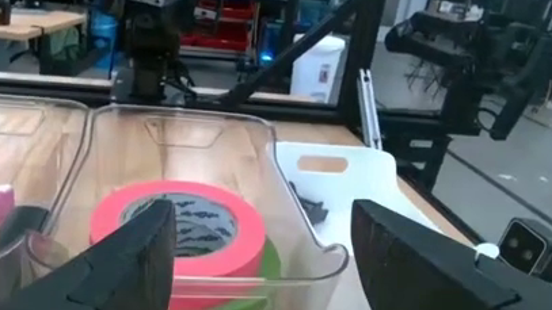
In terms of distance to the camera, between the point at <7, 12> and the point at <448, 84> the larger belongs to the point at <7, 12>.
The distance between the lens and the point at <220, 190> is 33.0cm.
Checking the point at <404, 229> against the point at <213, 283>, the one with less depth is the point at <404, 229>.
The point at <213, 283> and the point at <448, 84> are 80.8cm apart.
In this photo, of the point at <518, 203> and the point at <412, 195>, the one closer to the camera is the point at <412, 195>.
The vector from the point at <518, 203> to the point at <412, 195> has a length of 284.1cm.
The direct distance between the point at <7, 12> and the point at <404, 229> works out to 248.0cm.
